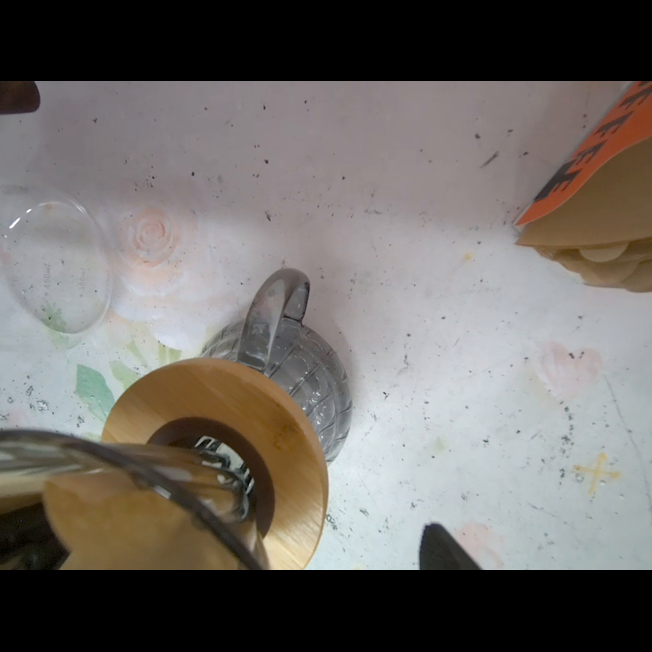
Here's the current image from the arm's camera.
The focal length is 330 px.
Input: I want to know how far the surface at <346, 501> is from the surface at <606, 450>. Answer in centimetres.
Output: 16.9
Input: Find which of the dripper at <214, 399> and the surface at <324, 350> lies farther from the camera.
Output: surface at <324, 350>
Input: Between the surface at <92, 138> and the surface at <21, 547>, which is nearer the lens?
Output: surface at <21, 547>
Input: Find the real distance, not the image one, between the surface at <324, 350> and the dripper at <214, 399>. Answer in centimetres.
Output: 8.9
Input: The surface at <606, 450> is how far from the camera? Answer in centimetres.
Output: 21.0
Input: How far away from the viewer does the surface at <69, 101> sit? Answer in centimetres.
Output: 23.5
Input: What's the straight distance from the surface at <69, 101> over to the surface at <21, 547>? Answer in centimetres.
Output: 27.2
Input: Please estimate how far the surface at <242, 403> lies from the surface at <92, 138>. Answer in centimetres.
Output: 23.0
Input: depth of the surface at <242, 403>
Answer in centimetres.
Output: 12.2
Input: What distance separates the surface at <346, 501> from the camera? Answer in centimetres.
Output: 23.7
